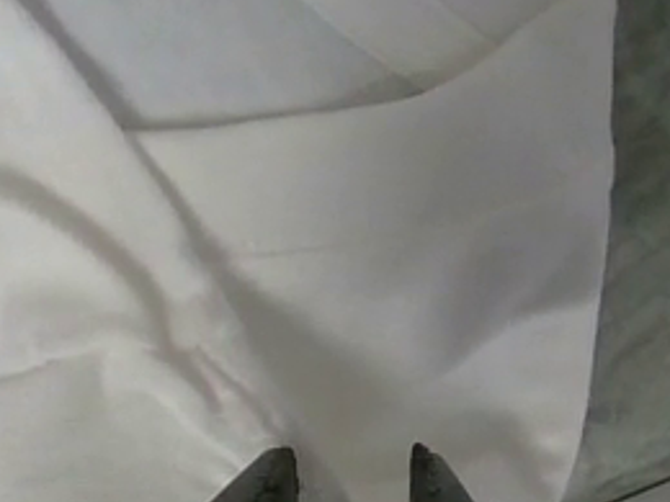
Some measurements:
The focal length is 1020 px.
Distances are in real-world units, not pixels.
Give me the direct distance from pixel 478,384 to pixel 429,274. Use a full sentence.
The straight-line distance between pixel 478,384 and pixel 429,274 is 2.3 cm.
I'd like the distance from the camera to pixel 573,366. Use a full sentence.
The range from the camera to pixel 573,366 is 16.1 cm.
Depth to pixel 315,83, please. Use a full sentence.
The z-distance from the camera to pixel 315,83 is 13.8 cm.
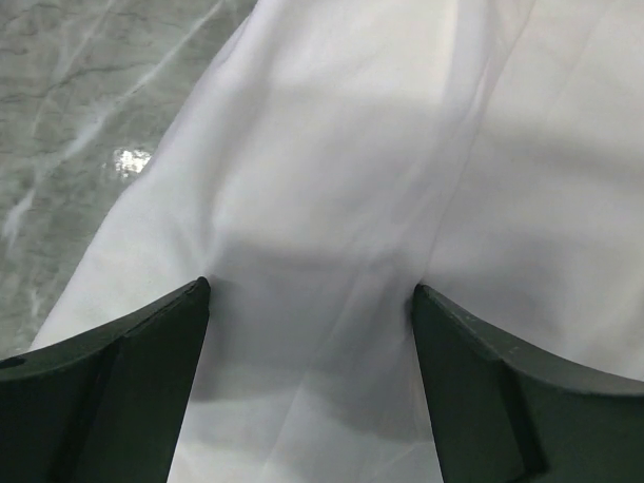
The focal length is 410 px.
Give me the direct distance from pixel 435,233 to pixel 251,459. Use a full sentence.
The straight-line distance between pixel 435,233 and pixel 251,459 is 11.4 cm.
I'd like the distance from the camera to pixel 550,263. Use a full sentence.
The range from the camera to pixel 550,263 is 14.6 cm.
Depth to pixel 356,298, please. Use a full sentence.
The z-distance from the camera to pixel 356,298 is 15.3 cm.
